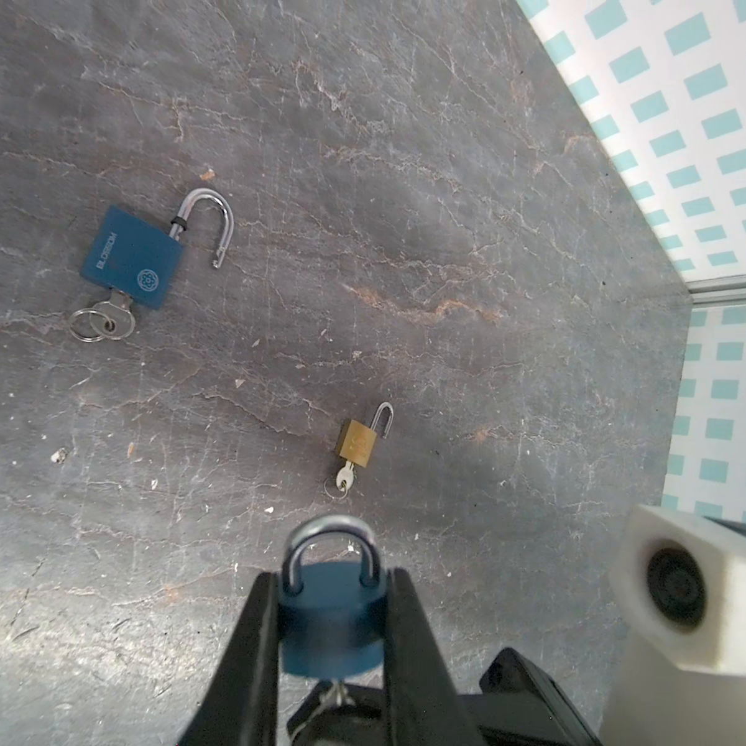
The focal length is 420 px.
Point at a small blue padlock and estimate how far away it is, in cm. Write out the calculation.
Location: (331, 630)
Opposite edges: (279, 598), (385, 598)
Apparent size = 385 − 279 = 106 px
Real size ≈ 2.1 cm
Depth = focal length × real size ÷ apparent size = 420 × 2.1 ÷ 106 = 8.3 cm
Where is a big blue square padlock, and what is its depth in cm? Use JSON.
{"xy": [132, 255], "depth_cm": 20.2}
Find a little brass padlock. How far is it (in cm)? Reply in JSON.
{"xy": [357, 442], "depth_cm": 28.2}
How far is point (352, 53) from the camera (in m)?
0.294
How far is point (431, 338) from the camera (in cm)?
33.6
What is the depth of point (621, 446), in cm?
52.3
